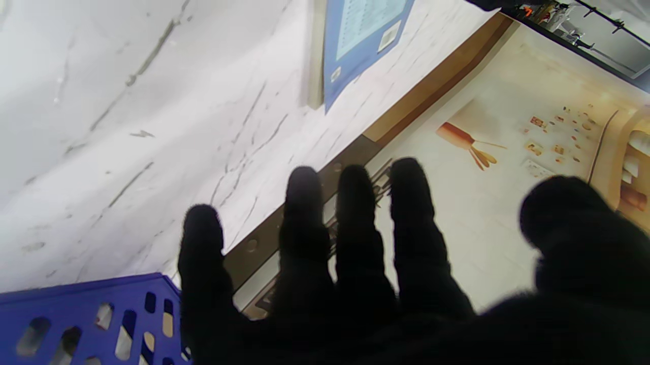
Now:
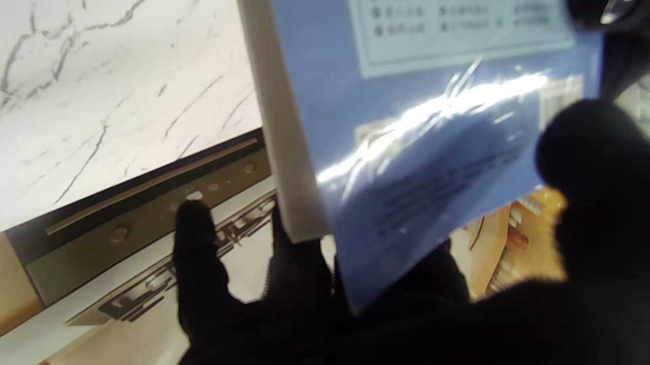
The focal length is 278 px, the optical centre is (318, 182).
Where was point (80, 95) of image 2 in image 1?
[240, 178]
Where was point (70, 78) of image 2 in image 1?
[235, 172]
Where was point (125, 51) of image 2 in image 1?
[264, 140]
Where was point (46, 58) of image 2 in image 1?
[224, 169]
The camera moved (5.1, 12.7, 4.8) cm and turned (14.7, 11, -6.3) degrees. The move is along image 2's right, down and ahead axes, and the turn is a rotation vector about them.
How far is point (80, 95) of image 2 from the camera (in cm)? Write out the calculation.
In image 1: (240, 178)
Lens distortion: small
Without the rotation = (240, 178) rotated by (-14.7, -11, 6.3) degrees = (172, 241)
Shift in y = 241 − 95 = 146 px
Pixels from centre = 241 − 182 = 59 px
Depth = (focal length × move down − pixels from centre × move ahead) ÷ shift = (278 × 12.7 − 59 × 4.8) ÷ 146 = (3530.6 − 283.2) ÷ 146 = 3247.4 ÷ 146 = 22.2 cm
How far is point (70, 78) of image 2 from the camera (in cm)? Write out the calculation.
In image 1: (235, 172)
Lens distortion: small
Without the rotation = (235, 172) rotated by (-14.7, -11, 6.3) degrees = (168, 233)
Shift in y = 233 − 78 = 155 px
Pixels from centre = 233 − 182 = 51 px
Depth = (focal length × move down − pixels from centre × move ahead) ÷ shift = (278 × 12.7 − 51 × 4.8) ÷ 155 = (3530.6 − 244.8) ÷ 155 = 3285.8 ÷ 155 = 21.2 cm
